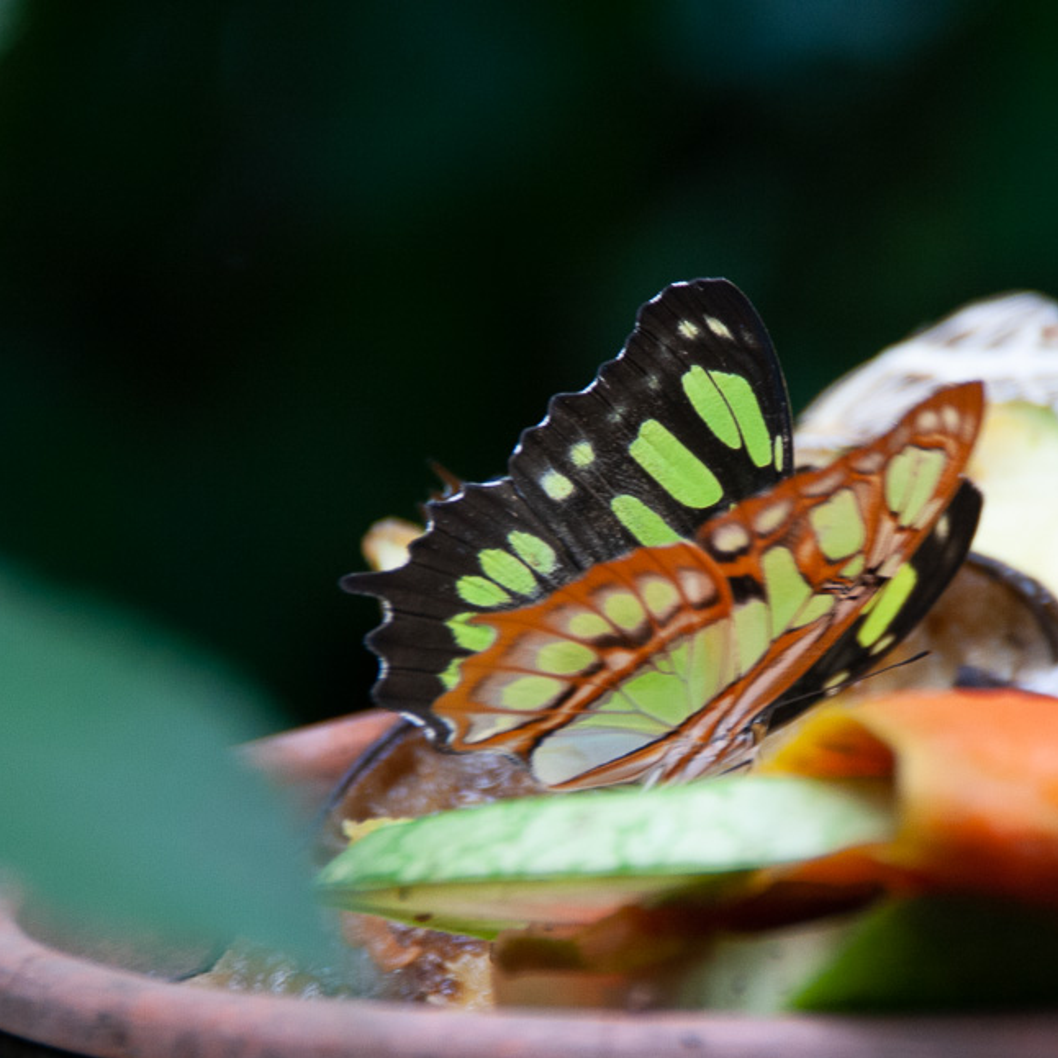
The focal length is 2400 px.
* **the butterfly wing at (724, 616) depth value:** 21.7 cm
* **the butterfly wing at (724, 616) tip-to-tip length:** 5.6 cm
